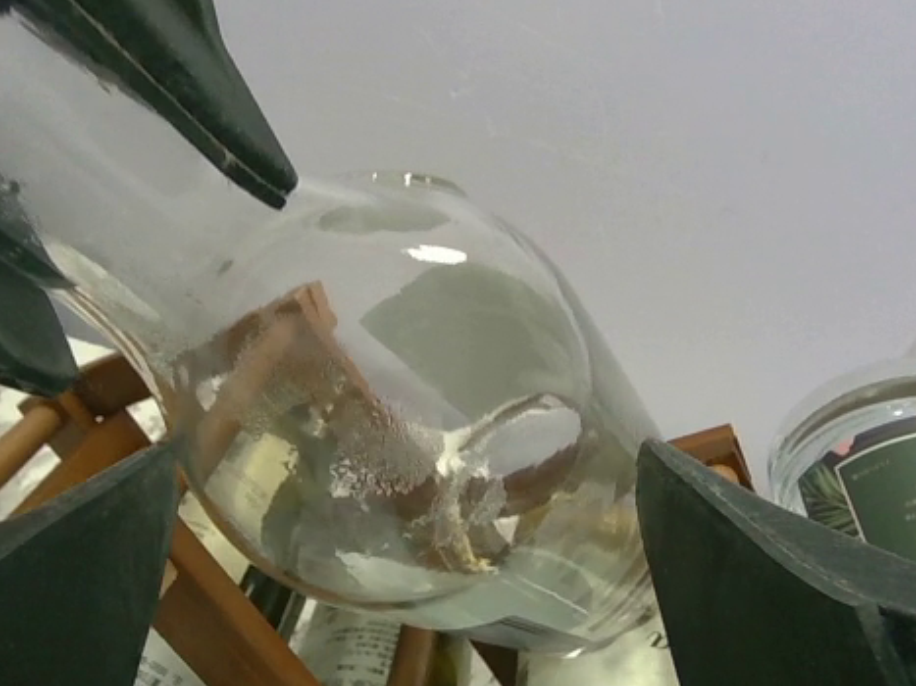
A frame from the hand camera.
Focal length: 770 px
Operator: Suppose a fan blew on the white label at pixel [634, 661] from the side that faces away from the centre of the picture. Which way would it get pushed, right or left?
Robot: left
Operator: Hand placement for shoving the white label at pixel [634, 661] toward the gripper: right or left side of it, from the camera's view?
Robot: right
